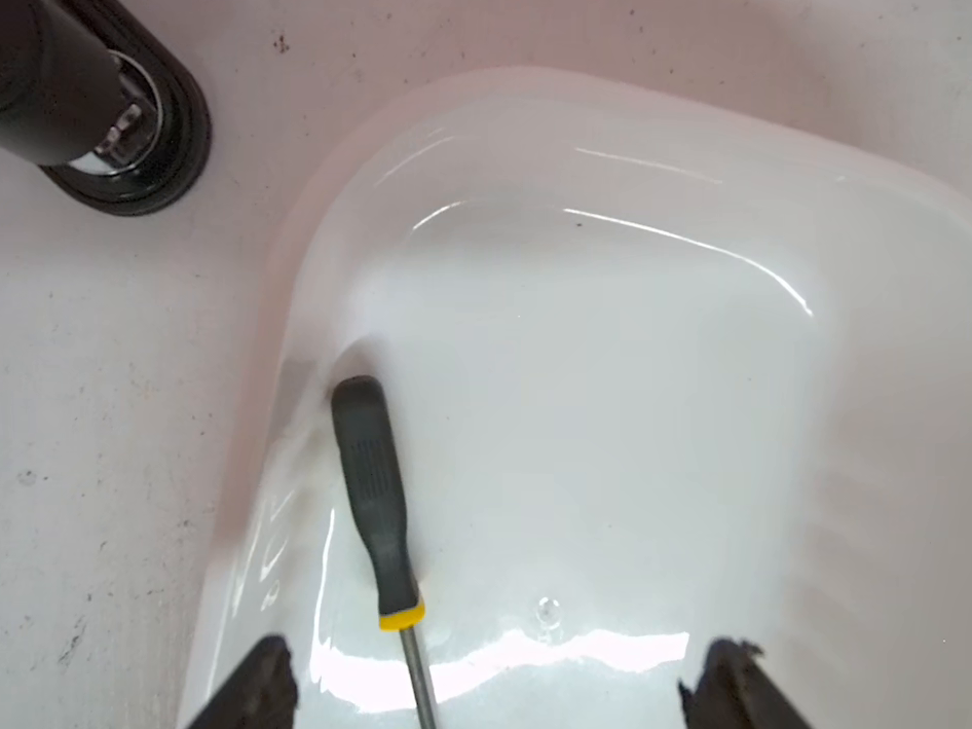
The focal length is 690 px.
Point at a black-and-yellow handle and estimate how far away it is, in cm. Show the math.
Pixel: (361, 421)
Edges: (352, 377), (404, 628)
Size in pixels = √((404 − 352)² + (628 − 377)²) = 256 px
Actual size ≈ 6.4 cm
Depth = focal length × actual size ÷ size in pixels = 690 × 6.4 ÷ 256 = 17.2 cm
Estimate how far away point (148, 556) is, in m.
0.188
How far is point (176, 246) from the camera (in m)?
0.184
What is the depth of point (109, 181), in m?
0.172
